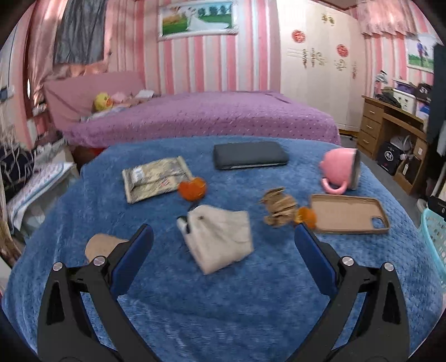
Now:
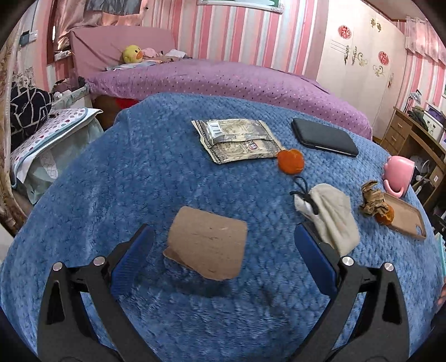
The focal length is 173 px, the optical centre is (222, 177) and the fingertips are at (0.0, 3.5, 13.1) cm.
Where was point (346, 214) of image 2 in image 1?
[233, 230]
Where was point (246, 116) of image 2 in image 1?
[169, 155]
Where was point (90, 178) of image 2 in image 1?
[58, 221]
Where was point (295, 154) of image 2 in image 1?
[190, 183]
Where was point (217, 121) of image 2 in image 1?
[141, 167]
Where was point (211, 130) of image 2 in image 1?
[135, 176]
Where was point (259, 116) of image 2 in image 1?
[182, 152]
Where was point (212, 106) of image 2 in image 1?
[145, 153]
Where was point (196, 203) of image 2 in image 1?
[114, 231]
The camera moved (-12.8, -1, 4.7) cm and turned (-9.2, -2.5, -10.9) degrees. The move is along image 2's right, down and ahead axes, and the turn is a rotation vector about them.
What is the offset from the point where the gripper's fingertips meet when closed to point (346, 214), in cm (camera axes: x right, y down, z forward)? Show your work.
Same point in image 1: (233, 230)
Lens distortion: too large to triangulate
Estimated depth ≈ 15.1 cm
Right of the camera ≈ 13.6 cm
Down from the camera ≈ 4.2 cm
Offset = (right, down, depth) − fingertips = (13.6, 4.2, 15.1) − (0.0, 3.5, 13.1) = (13.6, 0.7, 2.0) cm
Between the fingers? no
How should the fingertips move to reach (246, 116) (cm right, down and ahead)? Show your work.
Same point in image 1: (169, 155)
Lens distortion: small
Corrected for the turn = (169, 155) rotated by (9.2, 2.5, 10.9) degrees = (183, 117)
Shift in x = 183 − 246 = -63 px
Pixels from centre = 183 − 222 = -39 px
Depth = (focal length × move right − pixels from centre × move ahead) / shift = (173 × (-12.8) − (-39) × 4.7) / (-63) = (-2214.4 − (-183.3)) / (-63) = -2031.1 / (-63) = 32.2 cm
Right of the camera ≈ 4.6 cm
Down from the camera ≈ -11.8 cm
Offset = (right, down, depth) − fingertips = (4.6, -11.8, 32.2) − (0.0, 3.5, 13.1) = (4.6, -15.3, 19.1) cm
Between the fingers? no
